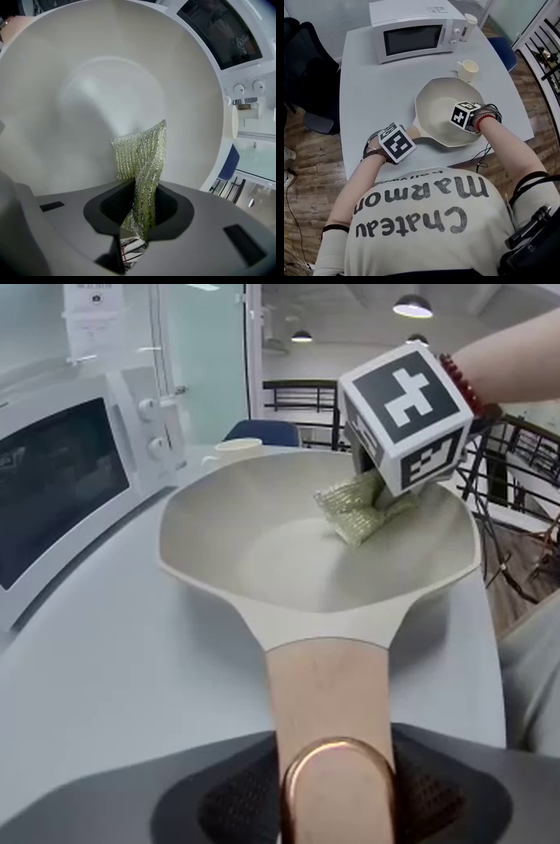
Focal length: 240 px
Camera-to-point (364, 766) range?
2.8 inches
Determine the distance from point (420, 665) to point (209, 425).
86.7 inches
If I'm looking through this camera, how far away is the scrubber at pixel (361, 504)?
11.7 inches
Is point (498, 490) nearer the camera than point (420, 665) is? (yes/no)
No
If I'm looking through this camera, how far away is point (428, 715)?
5.3 inches
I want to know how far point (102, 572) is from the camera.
12.8 inches
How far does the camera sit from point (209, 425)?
73.6 inches
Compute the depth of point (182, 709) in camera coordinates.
6.6 inches
